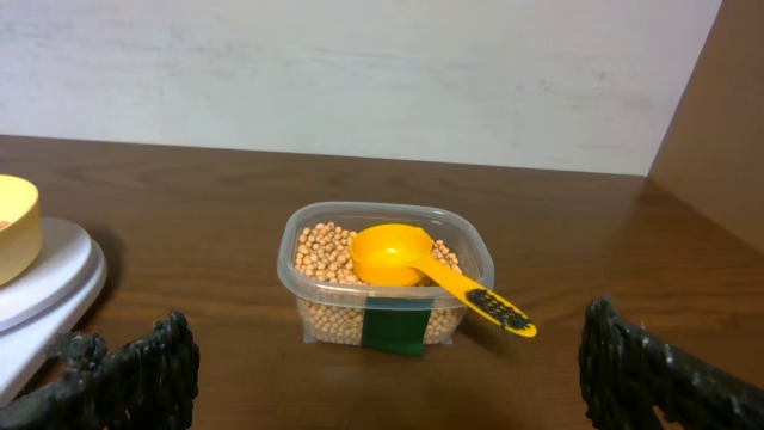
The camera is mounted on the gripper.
**Question:** Could you work out how far sideways the hand must move to line up with the yellow scoop @ [390, 249]? Give it in cm. Just the number. Count right as positive.
**Answer:** 0.9

**Question:** Say the depth of the yellow scoop @ [390, 249]. Give it in cm. Just the number.
**Answer:** 30.8

**Question:** Looking at the gripper, is the pale-yellow bowl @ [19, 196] off to its left or its right?
**Answer:** left

**Question:** How far does the arm still need to advance before the fingertips are even with the pale-yellow bowl? Give it in cm. Just the number.
**Answer:** 20.0

